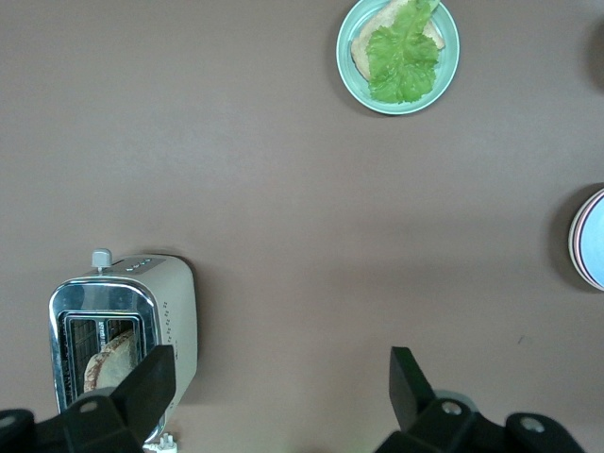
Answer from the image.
Input: how much to nudge the hand left or right for the toaster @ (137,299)
Tell me briefly.
Output: Approximately 21.7 centimetres left.
Input: With 15 centimetres more along my pointing direction, would I still be short of the toaster?
Output: yes
